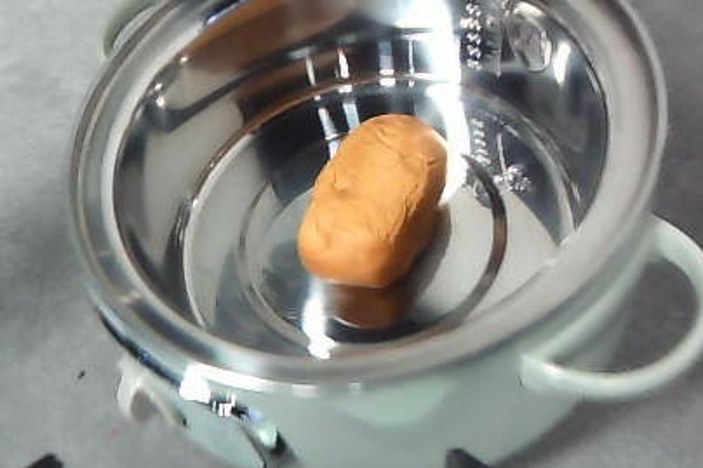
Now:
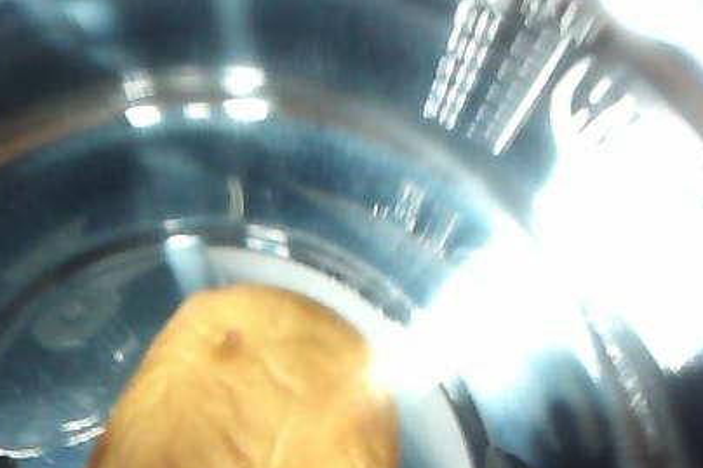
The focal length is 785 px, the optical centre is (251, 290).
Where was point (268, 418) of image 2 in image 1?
[394, 133]
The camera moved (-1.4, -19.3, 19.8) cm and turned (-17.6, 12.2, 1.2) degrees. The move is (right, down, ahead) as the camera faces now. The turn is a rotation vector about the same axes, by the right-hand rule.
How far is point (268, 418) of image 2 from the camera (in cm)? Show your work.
Same point in image 1: (394, 133)
Lens distortion: small
Corrected for the turn = (394, 133) rotated by (17.6, -12.2, -1.2) degrees = (224, -141)
Shift in y = -141 - 418 = -559 px
Pixels from centre = -141 - 290 = -431 px
Depth = (focal length * move down - pixels from centre * move ahead) / shift = (785 * (-19.3) - (-431) * 19.8) / (-559) = (-15150.5 - (-8533.8)) / (-559) = -6616.7 / (-559) = 11.8 cm
